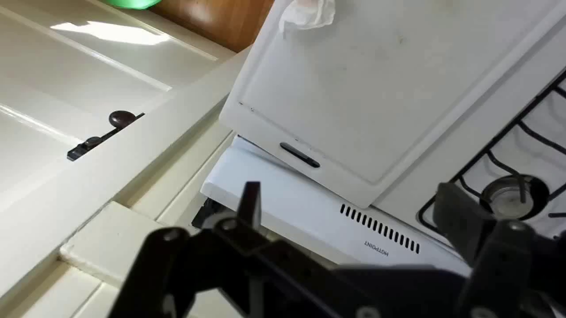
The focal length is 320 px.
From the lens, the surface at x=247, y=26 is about 141.6 cm away.
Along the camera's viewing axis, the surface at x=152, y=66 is 107.7 cm out.
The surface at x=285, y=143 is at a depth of 51.8 cm.
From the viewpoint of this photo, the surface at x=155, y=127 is 65.8 cm away.
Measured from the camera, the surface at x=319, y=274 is 8.5 cm away.
